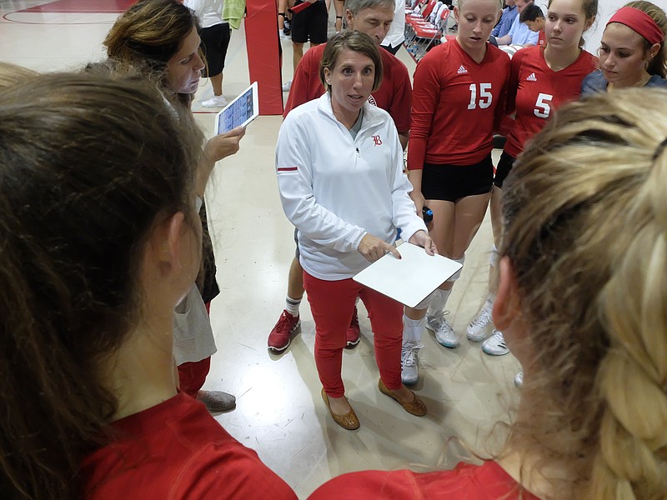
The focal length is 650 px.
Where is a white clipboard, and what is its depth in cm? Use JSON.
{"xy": [408, 274], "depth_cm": 216.7}
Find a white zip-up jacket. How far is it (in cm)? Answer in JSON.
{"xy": [341, 186], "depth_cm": 223.7}
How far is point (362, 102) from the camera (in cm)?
228.1
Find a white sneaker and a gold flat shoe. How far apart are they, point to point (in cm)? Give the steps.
White sneaker: at (410, 362), depth ≈ 276.8 cm
Gold flat shoe: at (407, 407), depth ≈ 265.1 cm
Difference across the image ≈ 16.1 cm
Depth difference = 276.8 - 265.1 = 11.7 cm
Total distance = √(difference across the image² + depth difference²) = √(16.1² + 11.7²) = 19.9 cm
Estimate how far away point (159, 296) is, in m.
1.322
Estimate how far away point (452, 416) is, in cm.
264.9
